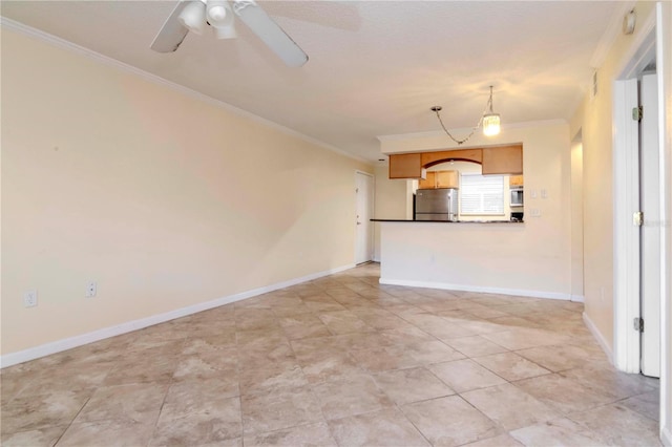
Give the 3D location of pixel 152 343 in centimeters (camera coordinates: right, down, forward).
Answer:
(-146, 96, 269)

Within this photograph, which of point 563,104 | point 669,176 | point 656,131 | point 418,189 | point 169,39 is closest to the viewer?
point 669,176

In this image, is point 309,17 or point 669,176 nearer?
point 669,176

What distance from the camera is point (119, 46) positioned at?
2.59 meters

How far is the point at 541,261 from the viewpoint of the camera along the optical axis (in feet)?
14.4

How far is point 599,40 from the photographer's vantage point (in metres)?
2.40

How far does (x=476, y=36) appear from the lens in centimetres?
237

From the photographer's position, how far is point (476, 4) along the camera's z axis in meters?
2.03

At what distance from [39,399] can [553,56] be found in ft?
13.5

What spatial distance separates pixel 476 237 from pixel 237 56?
12.3 ft

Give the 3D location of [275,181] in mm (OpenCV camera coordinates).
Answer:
(-837, -590, 4680)

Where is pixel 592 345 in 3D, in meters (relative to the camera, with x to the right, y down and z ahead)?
(2.03, 0.97, 2.67)

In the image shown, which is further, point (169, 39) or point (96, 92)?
point (96, 92)

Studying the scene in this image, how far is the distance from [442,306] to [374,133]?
265 centimetres

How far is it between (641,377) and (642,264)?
71cm

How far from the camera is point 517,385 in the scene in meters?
2.03

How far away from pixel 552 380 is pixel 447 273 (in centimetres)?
282

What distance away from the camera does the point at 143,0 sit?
80.1 inches

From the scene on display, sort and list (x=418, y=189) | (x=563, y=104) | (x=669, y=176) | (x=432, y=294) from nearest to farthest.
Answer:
(x=669, y=176) < (x=563, y=104) < (x=432, y=294) < (x=418, y=189)

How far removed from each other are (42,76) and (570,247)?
5570 mm

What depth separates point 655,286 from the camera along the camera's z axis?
6.95 feet

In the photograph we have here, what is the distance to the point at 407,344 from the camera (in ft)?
8.79

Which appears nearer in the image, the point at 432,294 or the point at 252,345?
the point at 252,345
